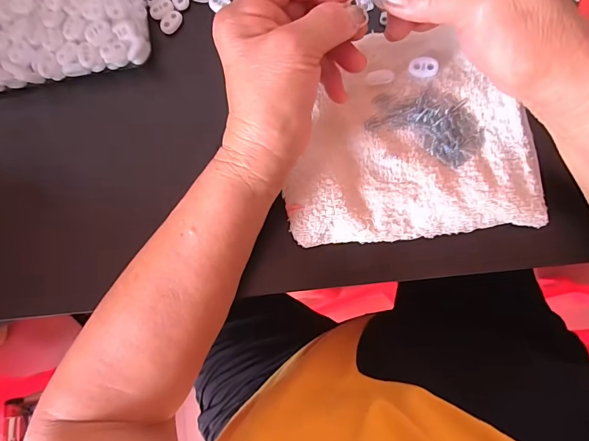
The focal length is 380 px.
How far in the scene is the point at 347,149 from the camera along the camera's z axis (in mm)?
299

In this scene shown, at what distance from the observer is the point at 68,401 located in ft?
0.78

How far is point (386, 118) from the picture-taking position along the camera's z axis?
11.93 inches

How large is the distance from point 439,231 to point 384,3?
0.16 metres

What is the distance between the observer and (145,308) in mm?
238

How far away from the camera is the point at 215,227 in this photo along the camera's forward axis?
0.24 meters

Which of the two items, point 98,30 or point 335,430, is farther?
point 98,30

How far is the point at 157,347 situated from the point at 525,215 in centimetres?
27.1

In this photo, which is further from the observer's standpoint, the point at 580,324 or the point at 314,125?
the point at 580,324

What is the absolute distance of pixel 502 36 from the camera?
19.6 centimetres

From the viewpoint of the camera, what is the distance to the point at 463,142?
0.29 m

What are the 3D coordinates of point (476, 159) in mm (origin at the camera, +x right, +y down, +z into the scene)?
(137, -46, 288)

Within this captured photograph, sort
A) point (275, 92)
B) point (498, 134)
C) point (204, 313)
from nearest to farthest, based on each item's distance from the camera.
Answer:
point (275, 92)
point (204, 313)
point (498, 134)

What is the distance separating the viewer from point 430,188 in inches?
11.08

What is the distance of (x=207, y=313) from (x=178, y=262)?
4.1 centimetres

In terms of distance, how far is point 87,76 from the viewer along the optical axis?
34.2cm

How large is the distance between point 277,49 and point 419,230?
165 millimetres

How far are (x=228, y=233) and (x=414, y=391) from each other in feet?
0.51

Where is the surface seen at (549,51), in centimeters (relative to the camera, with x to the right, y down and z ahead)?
(13.0, -8.6, 19.6)

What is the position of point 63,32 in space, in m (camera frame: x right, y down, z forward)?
(-0.203, -0.165, 0.325)

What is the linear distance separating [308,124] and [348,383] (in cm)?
18.2

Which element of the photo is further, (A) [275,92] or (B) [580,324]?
(B) [580,324]

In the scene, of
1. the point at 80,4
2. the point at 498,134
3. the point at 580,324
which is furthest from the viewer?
the point at 580,324
